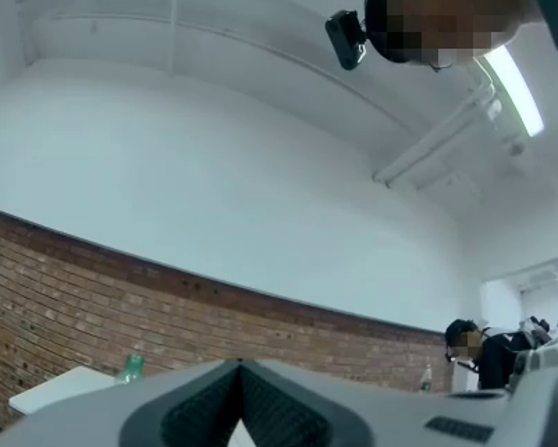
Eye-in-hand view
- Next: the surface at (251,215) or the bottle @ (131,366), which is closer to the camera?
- the bottle @ (131,366)
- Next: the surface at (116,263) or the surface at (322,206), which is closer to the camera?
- the surface at (116,263)
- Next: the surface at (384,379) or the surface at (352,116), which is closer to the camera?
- the surface at (384,379)
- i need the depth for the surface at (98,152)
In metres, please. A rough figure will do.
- 1.0 metres
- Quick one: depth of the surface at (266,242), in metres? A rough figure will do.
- 1.3 metres
